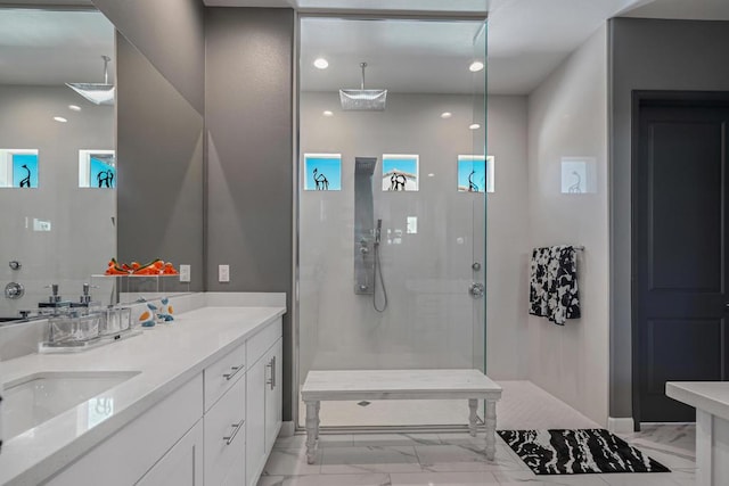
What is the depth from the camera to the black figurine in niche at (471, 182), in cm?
298.0
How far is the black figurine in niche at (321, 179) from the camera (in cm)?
301.5
